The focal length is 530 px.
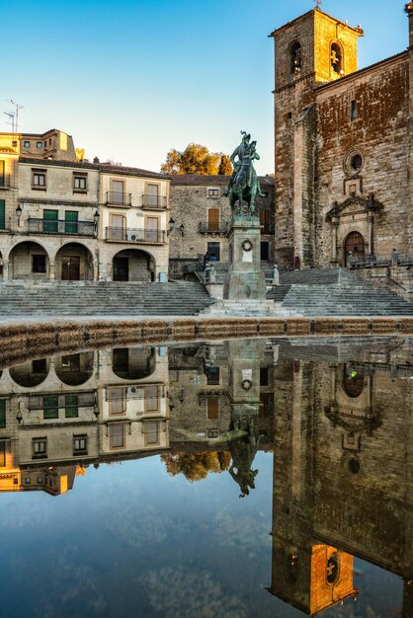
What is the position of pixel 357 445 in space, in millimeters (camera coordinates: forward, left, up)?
(3484, -991, -900)

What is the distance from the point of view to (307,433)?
379 cm

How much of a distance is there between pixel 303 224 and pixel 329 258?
2.61 m

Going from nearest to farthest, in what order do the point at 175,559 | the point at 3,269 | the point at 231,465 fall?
the point at 175,559 < the point at 231,465 < the point at 3,269

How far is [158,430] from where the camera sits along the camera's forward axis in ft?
13.0

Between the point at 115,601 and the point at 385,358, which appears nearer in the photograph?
the point at 115,601

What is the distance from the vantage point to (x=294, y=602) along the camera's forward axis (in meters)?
1.83

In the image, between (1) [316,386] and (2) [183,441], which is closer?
(2) [183,441]

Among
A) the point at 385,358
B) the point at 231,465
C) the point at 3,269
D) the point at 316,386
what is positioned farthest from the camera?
the point at 3,269

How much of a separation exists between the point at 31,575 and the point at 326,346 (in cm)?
879

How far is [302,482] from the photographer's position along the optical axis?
283 centimetres

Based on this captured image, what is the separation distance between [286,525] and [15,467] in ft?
5.36

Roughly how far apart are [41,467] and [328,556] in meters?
1.74

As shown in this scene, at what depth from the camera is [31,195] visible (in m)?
30.8

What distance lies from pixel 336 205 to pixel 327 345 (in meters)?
22.8

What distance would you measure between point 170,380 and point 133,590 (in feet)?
14.3

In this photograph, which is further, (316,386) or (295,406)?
(316,386)

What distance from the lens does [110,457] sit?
10.8 feet

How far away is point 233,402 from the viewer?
16.5 feet

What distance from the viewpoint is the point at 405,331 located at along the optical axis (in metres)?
14.8

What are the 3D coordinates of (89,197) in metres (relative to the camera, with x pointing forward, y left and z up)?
(31.84, 7.04, 6.68)

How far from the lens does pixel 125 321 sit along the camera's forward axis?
1154 centimetres

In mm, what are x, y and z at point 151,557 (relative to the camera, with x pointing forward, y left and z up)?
(2039, 211, -956)
